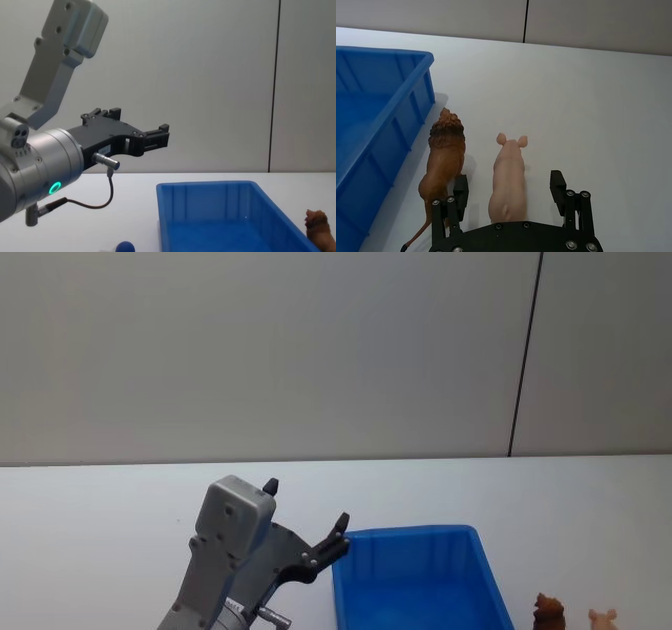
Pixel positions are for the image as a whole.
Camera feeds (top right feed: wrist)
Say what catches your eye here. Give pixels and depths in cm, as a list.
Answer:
- brown doll (443,157): 17.8 cm

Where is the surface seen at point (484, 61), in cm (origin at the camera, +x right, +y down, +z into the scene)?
(-3.8, -13.0, 41.6)

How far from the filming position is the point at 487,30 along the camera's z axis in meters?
0.488

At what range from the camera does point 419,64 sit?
0.840 ft

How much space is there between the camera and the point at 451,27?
19.41 inches

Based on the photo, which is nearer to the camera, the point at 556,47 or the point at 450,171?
the point at 450,171

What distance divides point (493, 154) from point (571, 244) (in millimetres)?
157

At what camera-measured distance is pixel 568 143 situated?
264 millimetres

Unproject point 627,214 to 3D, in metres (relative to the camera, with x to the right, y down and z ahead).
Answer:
(0.121, 0.086, 0.199)

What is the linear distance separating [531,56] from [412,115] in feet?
0.951

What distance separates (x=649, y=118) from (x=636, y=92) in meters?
0.069

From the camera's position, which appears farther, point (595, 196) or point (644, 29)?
point (644, 29)

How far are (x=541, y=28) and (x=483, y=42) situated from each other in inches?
5.35

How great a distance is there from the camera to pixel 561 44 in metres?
0.488

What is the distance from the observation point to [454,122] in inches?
7.34

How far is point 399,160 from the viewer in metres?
0.222

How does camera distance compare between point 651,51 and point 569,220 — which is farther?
point 651,51

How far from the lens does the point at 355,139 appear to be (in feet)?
0.831
